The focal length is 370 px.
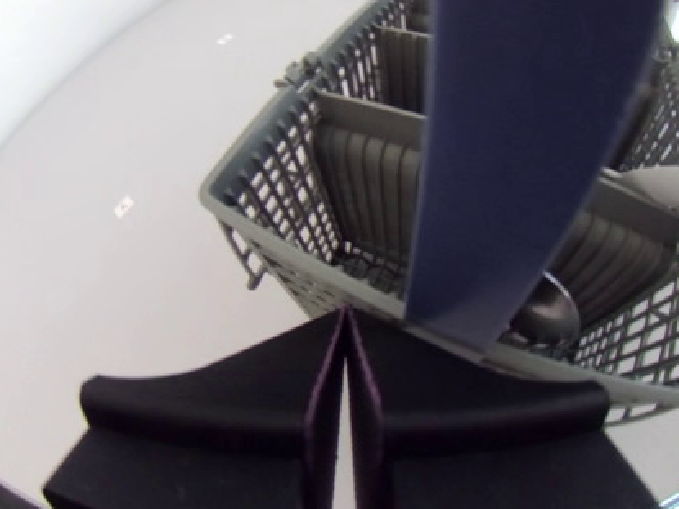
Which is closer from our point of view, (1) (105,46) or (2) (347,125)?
(2) (347,125)

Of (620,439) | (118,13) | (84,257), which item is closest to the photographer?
(620,439)

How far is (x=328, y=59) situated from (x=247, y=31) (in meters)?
0.30

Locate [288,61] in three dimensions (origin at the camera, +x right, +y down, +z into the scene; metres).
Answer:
(-0.049, -0.183, 0.317)

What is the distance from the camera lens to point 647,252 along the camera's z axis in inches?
4.30

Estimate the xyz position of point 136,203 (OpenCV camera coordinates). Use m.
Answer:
(-0.162, -0.038, 0.263)

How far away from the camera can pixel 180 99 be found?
318mm

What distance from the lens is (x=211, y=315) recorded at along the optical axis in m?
0.21

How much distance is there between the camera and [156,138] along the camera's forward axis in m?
0.30

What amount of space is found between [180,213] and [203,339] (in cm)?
9.8

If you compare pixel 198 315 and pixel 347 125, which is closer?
pixel 347 125

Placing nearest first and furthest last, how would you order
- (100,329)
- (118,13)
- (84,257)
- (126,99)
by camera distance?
(100,329), (84,257), (126,99), (118,13)

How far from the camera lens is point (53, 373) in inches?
8.11

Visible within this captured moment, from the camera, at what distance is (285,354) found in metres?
0.07

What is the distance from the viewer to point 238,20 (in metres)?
0.38

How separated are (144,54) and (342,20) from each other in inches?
10.40

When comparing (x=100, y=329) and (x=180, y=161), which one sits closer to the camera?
(x=100, y=329)

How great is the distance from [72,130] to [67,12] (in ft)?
0.80

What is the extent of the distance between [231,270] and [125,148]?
190 mm

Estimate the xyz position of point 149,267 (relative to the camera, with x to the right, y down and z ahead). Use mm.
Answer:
(-131, 11, 234)

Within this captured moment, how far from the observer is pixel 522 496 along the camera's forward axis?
3.3 centimetres

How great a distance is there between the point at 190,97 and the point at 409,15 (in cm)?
23.2

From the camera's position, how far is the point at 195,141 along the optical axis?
0.28m
